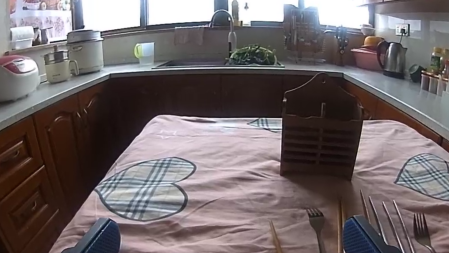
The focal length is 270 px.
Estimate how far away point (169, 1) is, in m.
2.056
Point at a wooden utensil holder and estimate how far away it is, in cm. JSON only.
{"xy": [322, 137], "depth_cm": 45.7}
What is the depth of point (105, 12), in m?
2.086
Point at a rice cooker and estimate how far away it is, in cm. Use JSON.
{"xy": [8, 76], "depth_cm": 88.2}
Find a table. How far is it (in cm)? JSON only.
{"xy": [199, 203], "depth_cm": 40.6}
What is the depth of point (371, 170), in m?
0.497
